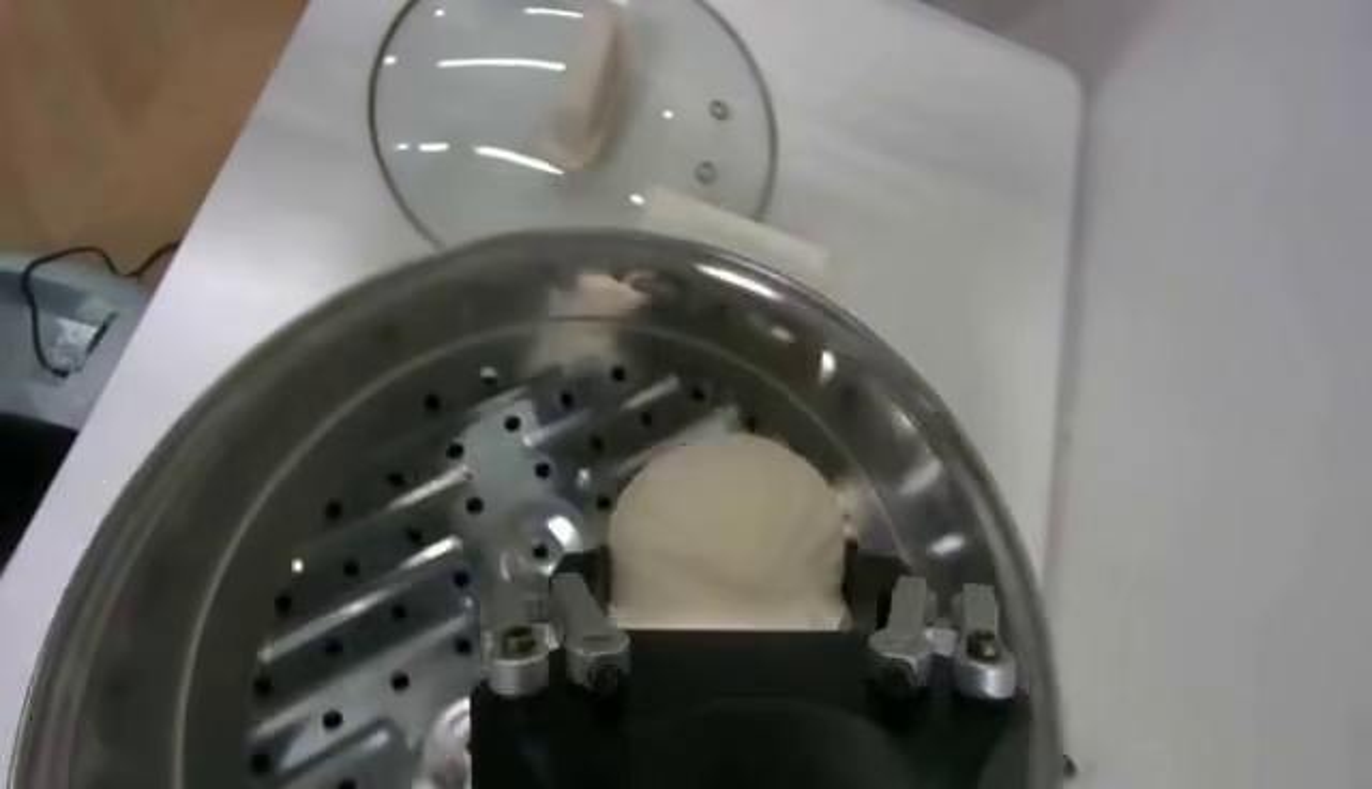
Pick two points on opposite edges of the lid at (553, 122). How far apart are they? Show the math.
True size ≈ 28.4 cm
Edge pixels: (371, 122), (772, 122)
Apparent size = 772 - 371 = 401 px
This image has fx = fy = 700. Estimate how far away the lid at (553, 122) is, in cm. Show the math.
Distance = focal length × true size / apparent size = 700 × 28.4 / 401 = 49.6 cm
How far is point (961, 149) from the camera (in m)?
0.571
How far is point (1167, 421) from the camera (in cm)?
44.2
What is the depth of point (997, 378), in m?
0.523
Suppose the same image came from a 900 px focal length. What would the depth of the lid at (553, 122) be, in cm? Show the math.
Distance = focal length × true size / apparent size = 900 × 28.4 / 401 = 63.7 cm
